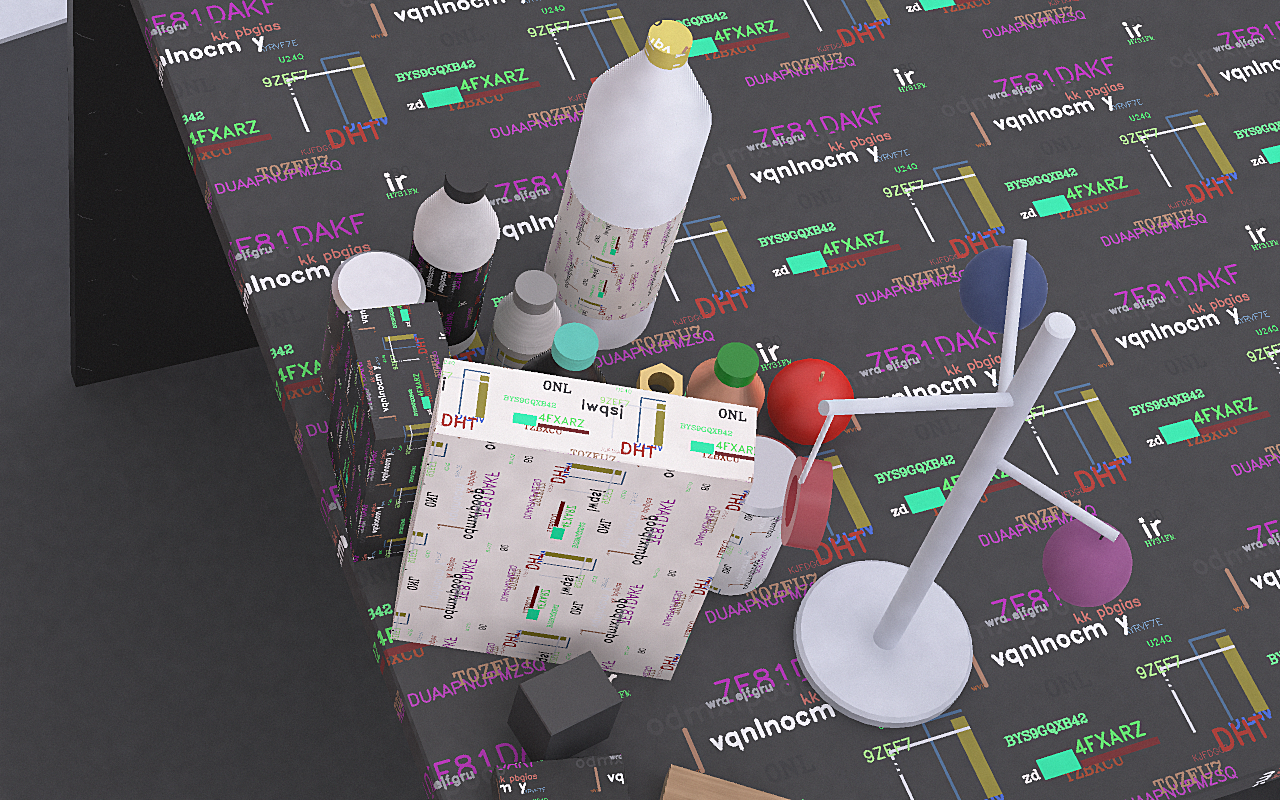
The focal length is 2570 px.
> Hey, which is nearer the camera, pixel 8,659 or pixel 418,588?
pixel 418,588
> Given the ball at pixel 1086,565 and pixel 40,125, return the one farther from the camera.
pixel 40,125
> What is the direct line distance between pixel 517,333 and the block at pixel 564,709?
0.9 feet
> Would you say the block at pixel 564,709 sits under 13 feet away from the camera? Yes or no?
yes
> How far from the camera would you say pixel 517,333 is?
6.0 feet
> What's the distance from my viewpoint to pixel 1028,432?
6.5 feet
